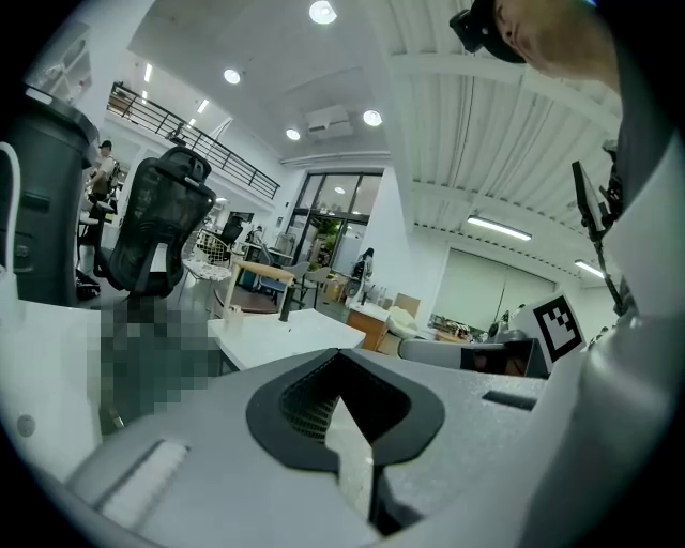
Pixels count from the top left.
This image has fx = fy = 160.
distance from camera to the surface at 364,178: 5.10 m
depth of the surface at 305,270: 2.19 m
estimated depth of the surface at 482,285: 3.52 m
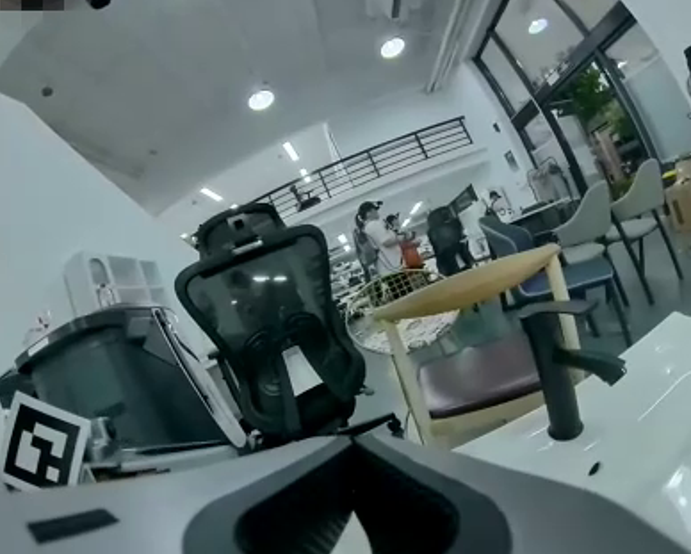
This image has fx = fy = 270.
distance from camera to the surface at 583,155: 3.42 m
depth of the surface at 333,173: 5.73 m
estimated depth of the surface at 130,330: 0.81 m
